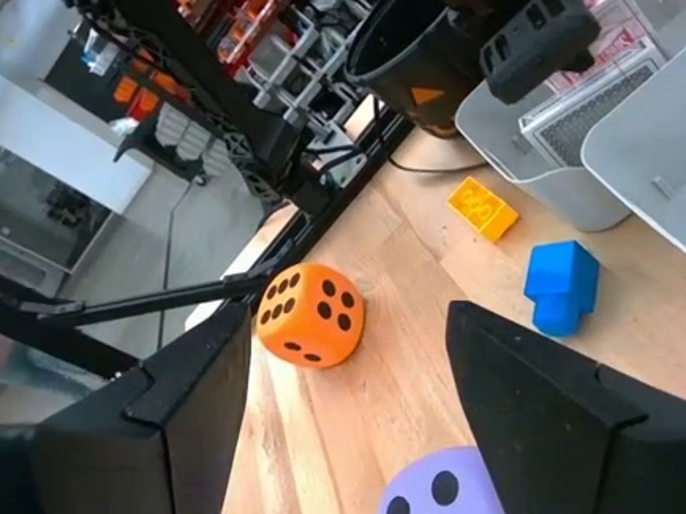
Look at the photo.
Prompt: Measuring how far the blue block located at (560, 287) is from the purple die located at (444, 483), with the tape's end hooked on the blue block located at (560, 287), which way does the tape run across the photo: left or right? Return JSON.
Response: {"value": "left"}

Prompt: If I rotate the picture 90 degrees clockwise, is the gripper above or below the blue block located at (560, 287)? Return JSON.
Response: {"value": "above"}

